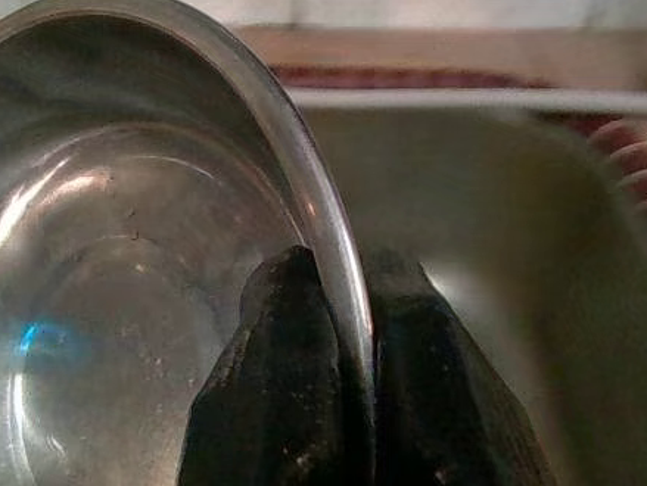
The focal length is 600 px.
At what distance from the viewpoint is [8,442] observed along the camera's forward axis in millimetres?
151

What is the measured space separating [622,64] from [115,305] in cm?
33.0

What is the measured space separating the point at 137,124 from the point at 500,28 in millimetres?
319

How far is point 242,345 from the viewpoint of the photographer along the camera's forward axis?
0.066 m

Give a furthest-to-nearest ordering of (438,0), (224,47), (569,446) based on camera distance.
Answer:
(438,0) > (569,446) > (224,47)

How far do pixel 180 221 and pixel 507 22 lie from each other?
0.328m

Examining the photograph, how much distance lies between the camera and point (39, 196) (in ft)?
0.514

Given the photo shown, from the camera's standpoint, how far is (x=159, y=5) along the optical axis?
95mm

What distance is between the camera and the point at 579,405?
0.305 meters

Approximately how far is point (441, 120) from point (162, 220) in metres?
0.230

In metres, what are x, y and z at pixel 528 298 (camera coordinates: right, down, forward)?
(0.120, 0.032, 0.357)

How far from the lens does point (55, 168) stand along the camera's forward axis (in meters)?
0.154

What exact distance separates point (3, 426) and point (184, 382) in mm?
68

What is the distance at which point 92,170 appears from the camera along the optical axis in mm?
148

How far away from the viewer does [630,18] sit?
1.260ft

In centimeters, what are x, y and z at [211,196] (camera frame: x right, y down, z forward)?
(-2.4, -1.0, 12.6)

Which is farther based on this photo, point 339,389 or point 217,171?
point 217,171

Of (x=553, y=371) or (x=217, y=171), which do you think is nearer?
(x=217, y=171)

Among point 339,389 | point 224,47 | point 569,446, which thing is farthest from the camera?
point 569,446

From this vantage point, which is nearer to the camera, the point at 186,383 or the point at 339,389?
the point at 339,389

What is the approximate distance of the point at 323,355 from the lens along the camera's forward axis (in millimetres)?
65

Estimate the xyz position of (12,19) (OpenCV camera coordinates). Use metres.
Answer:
(-0.068, -0.049, 0.122)

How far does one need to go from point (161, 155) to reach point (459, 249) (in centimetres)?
27.8
